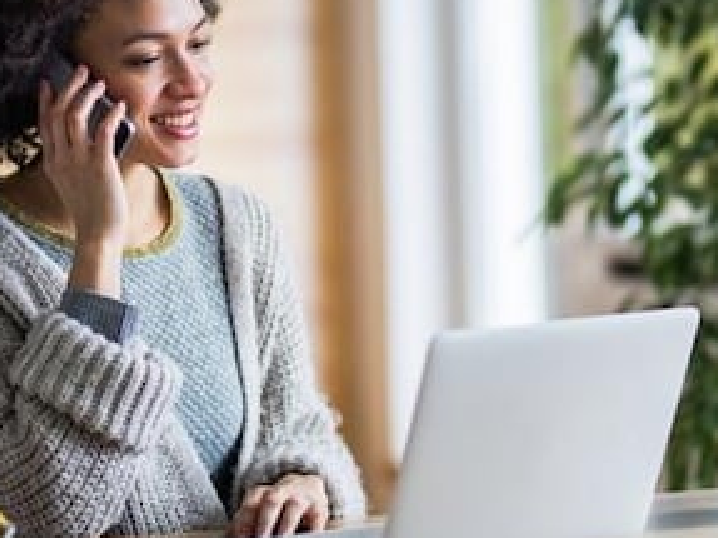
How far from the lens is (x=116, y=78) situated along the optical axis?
8.91 feet

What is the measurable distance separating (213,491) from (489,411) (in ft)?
2.04

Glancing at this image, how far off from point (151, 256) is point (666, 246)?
132cm

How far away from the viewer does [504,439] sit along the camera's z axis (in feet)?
6.96

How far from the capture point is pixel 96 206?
255cm

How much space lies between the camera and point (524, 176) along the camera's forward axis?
19.6 feet

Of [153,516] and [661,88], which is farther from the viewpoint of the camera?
[661,88]

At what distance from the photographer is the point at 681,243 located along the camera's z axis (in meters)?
3.80

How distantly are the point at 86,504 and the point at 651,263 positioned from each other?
161 centimetres

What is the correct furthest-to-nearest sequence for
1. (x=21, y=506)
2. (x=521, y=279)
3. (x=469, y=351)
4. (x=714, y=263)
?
(x=521, y=279)
(x=714, y=263)
(x=21, y=506)
(x=469, y=351)

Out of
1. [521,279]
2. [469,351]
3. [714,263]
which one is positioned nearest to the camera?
[469,351]

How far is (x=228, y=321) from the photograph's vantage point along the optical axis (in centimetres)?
277

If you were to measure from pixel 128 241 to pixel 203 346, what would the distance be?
0.48ft

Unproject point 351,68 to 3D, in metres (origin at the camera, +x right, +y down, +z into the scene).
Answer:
(-0.02, -0.50, 6.11)

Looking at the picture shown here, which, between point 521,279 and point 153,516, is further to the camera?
point 521,279

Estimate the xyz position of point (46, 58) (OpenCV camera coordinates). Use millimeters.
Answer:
(-345, -232, 2705)

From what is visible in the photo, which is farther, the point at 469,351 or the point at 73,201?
the point at 73,201

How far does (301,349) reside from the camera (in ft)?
9.32

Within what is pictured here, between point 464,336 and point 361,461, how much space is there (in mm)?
4063

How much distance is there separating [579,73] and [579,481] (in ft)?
11.4

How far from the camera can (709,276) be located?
3.82m

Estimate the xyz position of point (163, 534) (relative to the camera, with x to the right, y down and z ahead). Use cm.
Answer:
(-20, 28, 256)

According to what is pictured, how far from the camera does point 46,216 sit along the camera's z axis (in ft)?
8.86
